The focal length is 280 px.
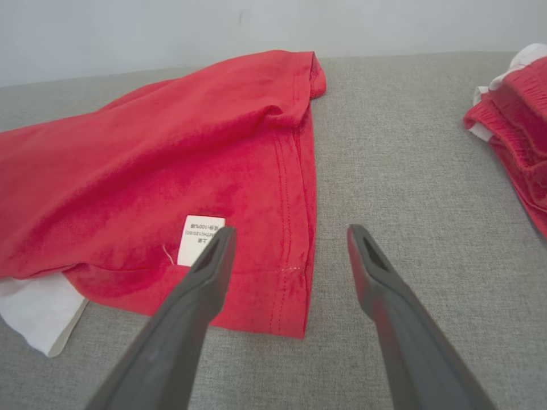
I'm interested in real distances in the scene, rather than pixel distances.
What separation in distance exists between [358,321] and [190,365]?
0.109 meters

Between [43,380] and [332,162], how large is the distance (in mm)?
235

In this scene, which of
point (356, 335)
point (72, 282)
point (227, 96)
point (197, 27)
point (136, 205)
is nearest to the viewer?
point (356, 335)

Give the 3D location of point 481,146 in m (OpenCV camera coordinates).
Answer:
(0.167, -0.048, 0.210)

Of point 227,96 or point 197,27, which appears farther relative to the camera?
point 197,27

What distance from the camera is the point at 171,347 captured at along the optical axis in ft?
0.207

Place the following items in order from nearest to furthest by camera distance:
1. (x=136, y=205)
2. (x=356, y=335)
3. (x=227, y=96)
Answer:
(x=356, y=335)
(x=136, y=205)
(x=227, y=96)

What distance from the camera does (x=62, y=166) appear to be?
19.9cm

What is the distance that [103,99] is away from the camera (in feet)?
1.096

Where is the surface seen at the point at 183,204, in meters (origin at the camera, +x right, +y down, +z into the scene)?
(-0.060, 0.000, 0.194)

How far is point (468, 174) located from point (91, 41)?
612mm

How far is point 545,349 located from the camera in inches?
4.93

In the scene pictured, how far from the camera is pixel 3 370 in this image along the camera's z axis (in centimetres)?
16.7

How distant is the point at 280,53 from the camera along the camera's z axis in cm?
30.7

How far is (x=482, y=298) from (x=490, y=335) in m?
0.021

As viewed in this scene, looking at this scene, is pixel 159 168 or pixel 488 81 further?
pixel 488 81

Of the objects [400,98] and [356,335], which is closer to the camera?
[356,335]

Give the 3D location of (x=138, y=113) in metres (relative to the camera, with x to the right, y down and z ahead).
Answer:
(-0.102, -0.070, 0.226)

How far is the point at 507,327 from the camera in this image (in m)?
0.134

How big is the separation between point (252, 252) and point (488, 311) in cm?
14.3

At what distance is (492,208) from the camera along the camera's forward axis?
0.577 feet

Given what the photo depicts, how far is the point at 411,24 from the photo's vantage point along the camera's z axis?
16.65 inches
